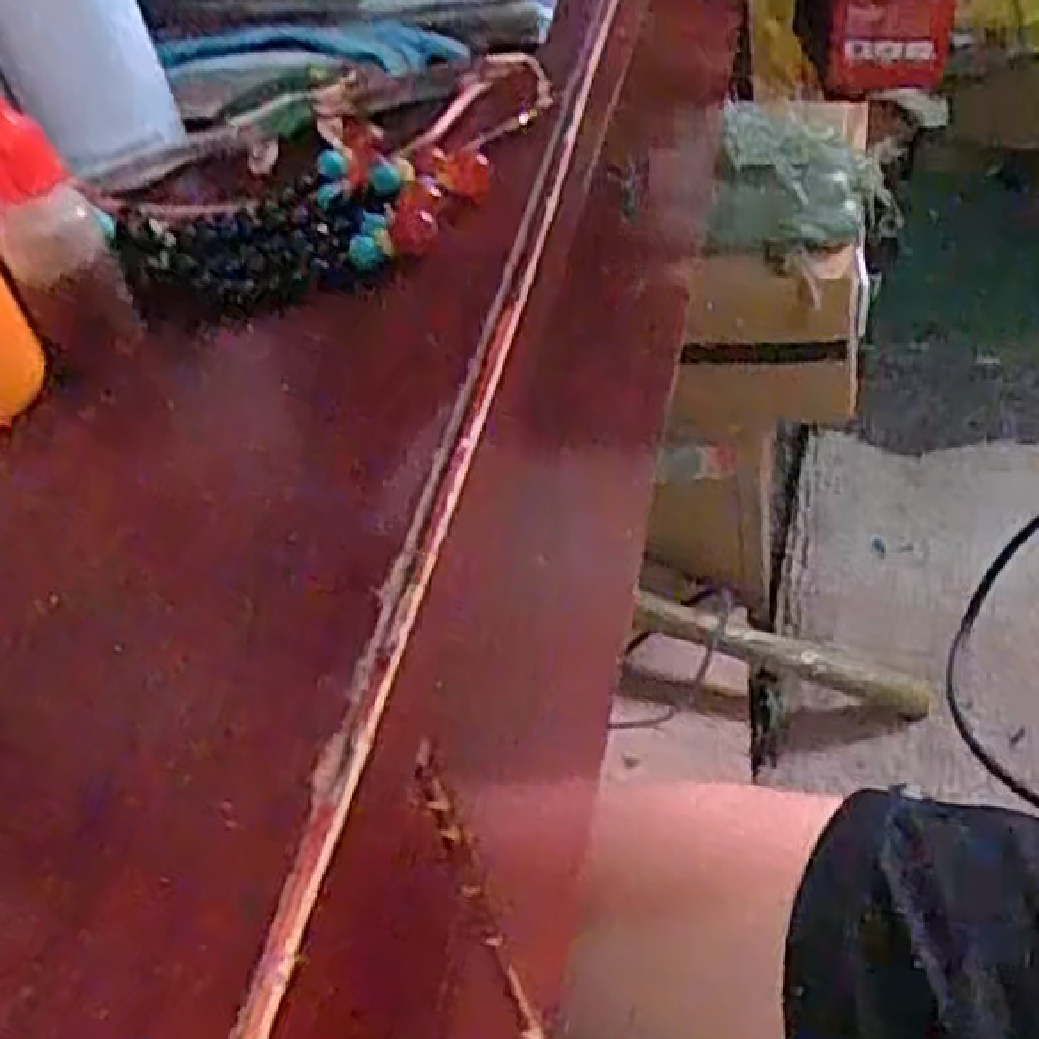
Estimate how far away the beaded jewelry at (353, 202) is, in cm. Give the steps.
Edges: (131, 292), (552, 82)
Physical size ≈ 11.8 cm
Size in the image = √((552 - 131)² + (292 - 82)²) = 470 px
Focal length ≈ 1270 px
Depth = focal length · physical size / size in the image = 1270 · 11.8 / 470 = 31.9 cm
